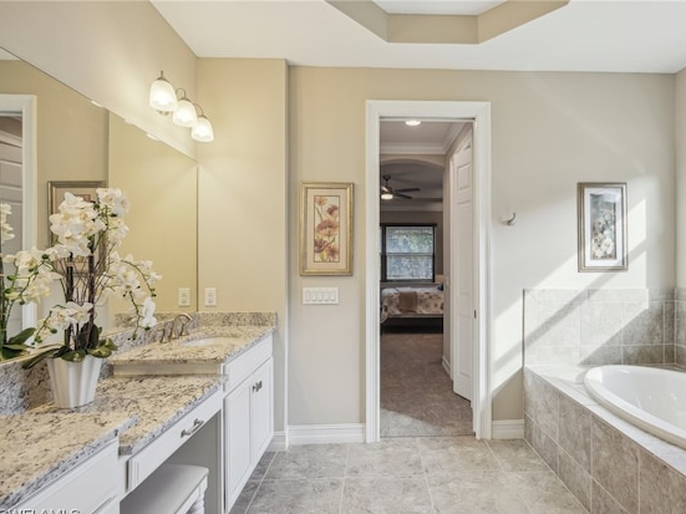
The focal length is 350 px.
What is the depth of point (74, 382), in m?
1.18
